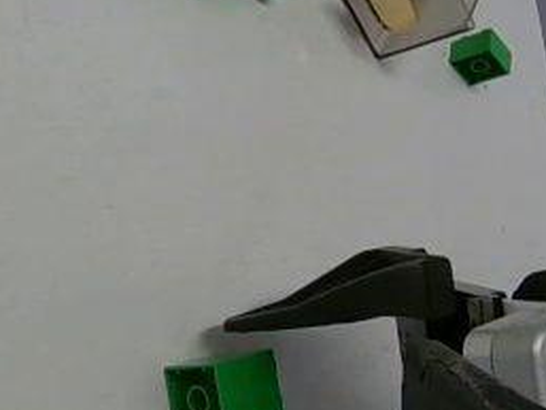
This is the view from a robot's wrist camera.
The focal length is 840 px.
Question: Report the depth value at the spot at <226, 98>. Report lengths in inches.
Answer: 16.8

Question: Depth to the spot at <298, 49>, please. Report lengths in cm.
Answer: 48.3

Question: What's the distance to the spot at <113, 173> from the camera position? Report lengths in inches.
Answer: 14.2

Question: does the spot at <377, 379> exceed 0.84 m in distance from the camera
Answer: No.

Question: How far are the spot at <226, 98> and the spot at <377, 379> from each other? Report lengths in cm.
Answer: 18.5

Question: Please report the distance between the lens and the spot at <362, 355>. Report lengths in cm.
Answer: 47.7

